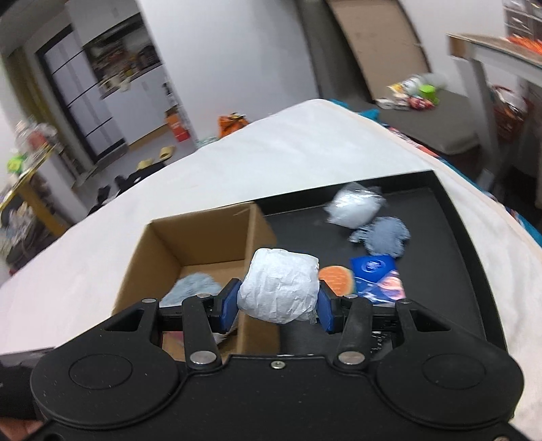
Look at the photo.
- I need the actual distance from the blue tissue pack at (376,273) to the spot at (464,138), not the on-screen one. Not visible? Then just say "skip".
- 438 millimeters
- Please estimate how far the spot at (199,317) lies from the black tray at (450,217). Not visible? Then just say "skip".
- 312 millimeters
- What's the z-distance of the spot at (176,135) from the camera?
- 1921 millimeters
